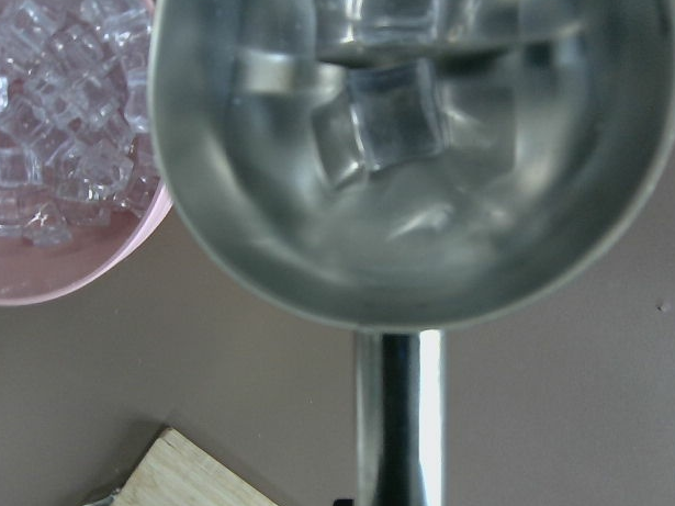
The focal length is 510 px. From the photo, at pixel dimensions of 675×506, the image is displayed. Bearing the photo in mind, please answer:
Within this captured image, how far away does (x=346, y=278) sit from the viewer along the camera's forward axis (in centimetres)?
11.0

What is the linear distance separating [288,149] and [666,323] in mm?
307

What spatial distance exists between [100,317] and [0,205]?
0.100 meters

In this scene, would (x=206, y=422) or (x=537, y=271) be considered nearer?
(x=537, y=271)

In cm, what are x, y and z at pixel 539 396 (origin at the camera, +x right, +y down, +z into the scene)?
(13.3, 9.5, 33.5)

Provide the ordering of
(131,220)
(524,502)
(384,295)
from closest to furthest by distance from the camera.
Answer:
(384,295), (131,220), (524,502)

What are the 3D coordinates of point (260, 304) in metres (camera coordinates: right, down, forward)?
(-0.053, 0.035, 0.349)

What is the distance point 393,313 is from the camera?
0.096 meters

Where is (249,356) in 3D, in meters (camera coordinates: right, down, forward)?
(-0.061, 0.072, 0.355)

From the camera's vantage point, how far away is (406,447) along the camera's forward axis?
84 mm

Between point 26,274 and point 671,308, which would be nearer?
point 26,274

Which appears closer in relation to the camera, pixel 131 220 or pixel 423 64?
pixel 423 64

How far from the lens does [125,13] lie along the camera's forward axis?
0.248 m

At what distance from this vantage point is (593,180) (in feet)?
0.387

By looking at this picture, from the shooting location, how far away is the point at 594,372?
32.8 cm

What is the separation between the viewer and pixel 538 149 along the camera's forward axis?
114 millimetres

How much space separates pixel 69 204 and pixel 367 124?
0.874 feet

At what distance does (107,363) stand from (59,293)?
0.418ft

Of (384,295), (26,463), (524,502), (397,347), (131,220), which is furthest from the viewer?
(26,463)

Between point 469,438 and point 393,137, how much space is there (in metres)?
0.288

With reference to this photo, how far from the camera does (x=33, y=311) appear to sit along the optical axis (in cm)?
37.0

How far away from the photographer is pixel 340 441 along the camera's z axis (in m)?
0.355

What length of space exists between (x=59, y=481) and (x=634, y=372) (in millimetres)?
418
